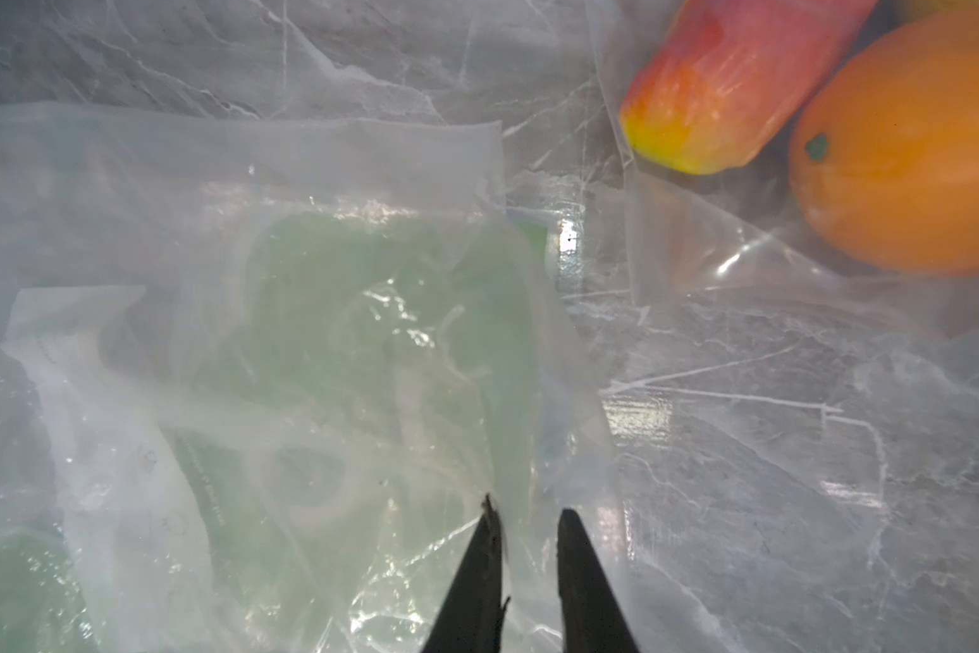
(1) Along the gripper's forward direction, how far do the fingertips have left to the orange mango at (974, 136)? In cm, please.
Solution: 5.0 cm.
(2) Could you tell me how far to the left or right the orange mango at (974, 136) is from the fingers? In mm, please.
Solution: Around 111 mm right.
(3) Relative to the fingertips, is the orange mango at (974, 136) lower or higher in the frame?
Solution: In the frame, the orange mango at (974, 136) appears higher than the fingertips.
